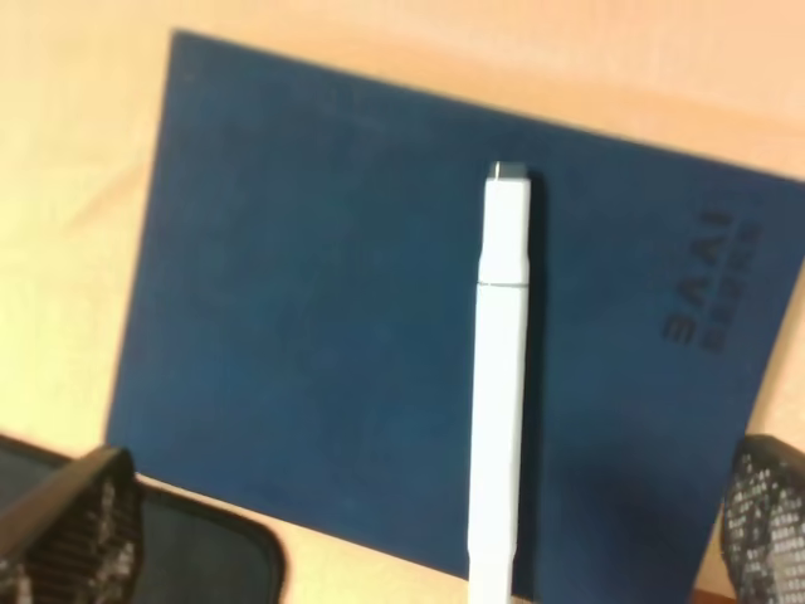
How far must the arm move sideways so the gripper is aligned with the pen (cm)?
Answer:
right 2.7
Tell me how far into the scene the pen sits, measured from the camera. (in cm)
Answer:
23.2
